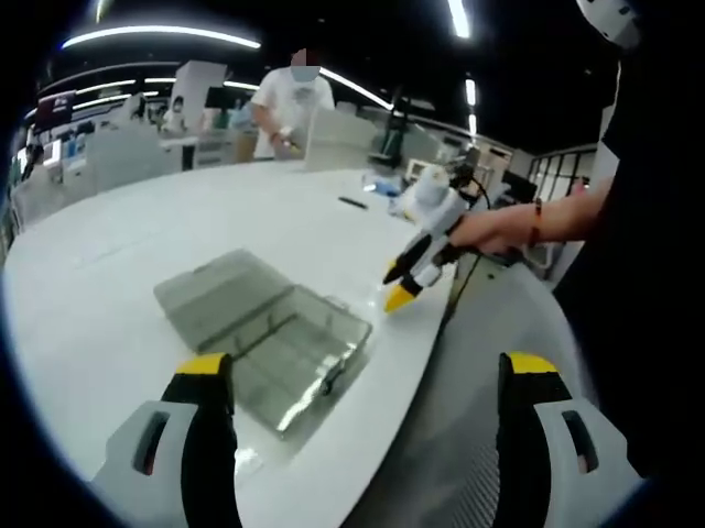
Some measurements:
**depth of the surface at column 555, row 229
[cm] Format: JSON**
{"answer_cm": 22.0}

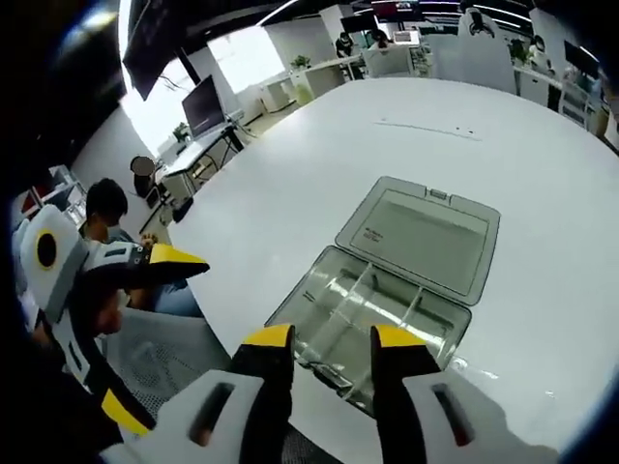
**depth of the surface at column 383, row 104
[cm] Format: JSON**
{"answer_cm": 54.8}

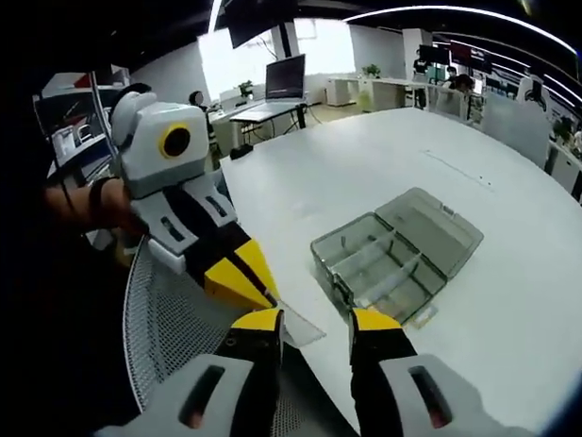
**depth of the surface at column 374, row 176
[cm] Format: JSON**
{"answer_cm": 45.3}

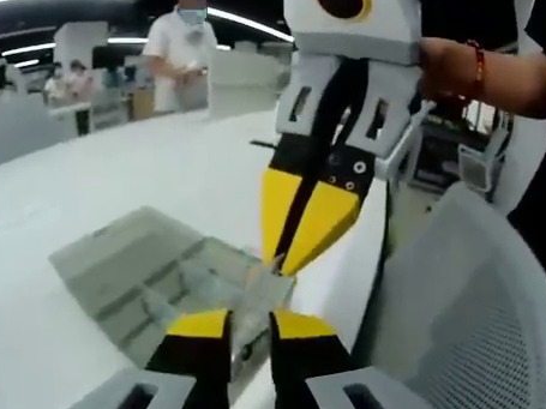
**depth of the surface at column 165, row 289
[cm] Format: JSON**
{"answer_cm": 23.8}

